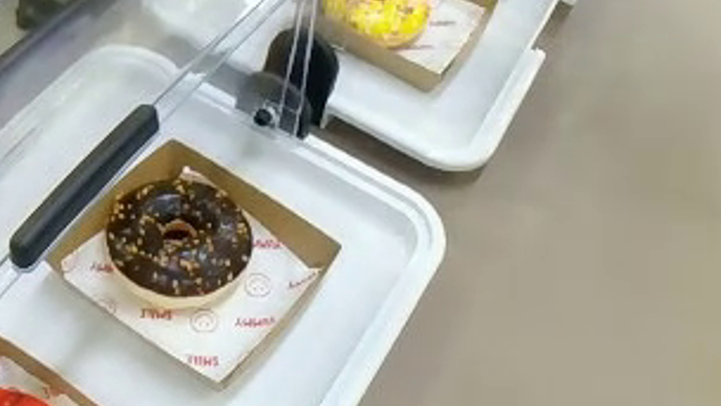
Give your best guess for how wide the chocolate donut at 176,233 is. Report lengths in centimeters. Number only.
9.1

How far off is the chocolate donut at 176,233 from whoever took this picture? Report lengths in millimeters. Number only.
529

